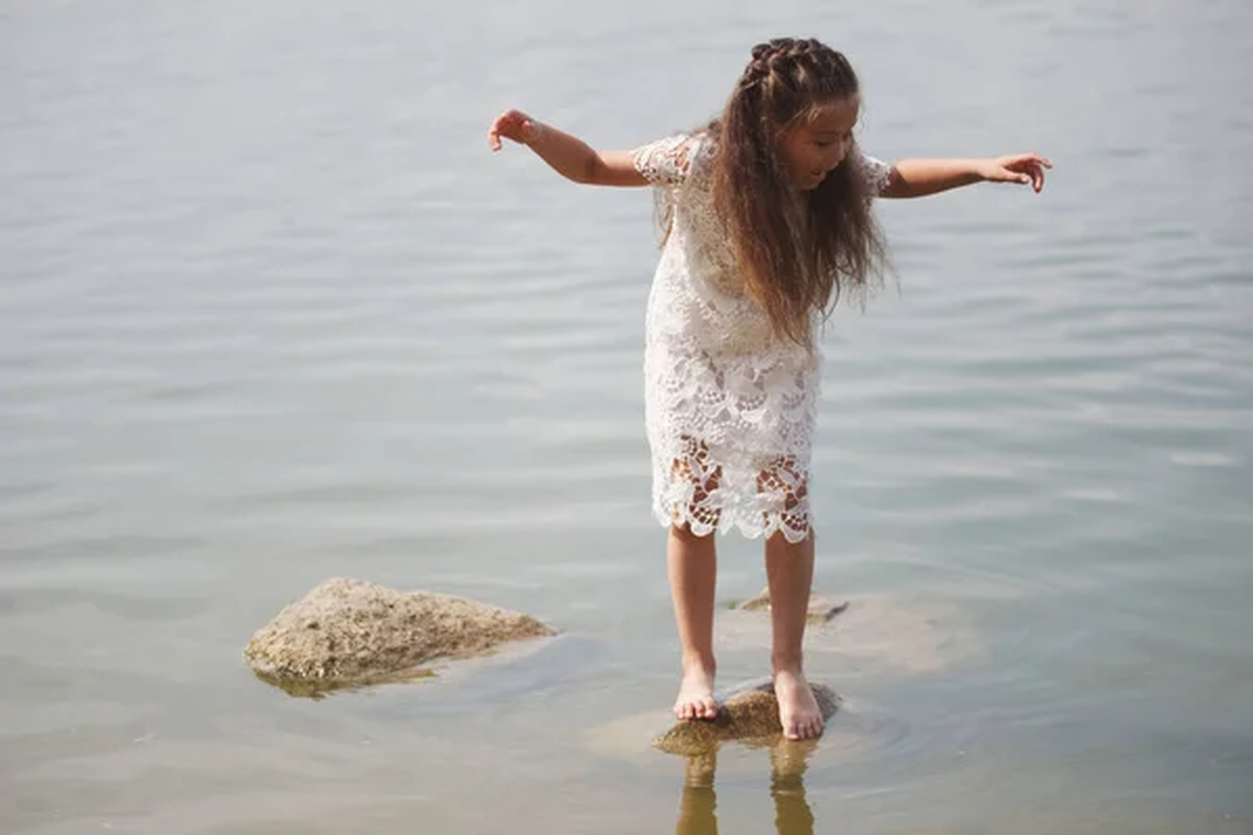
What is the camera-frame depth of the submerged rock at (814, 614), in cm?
528.1
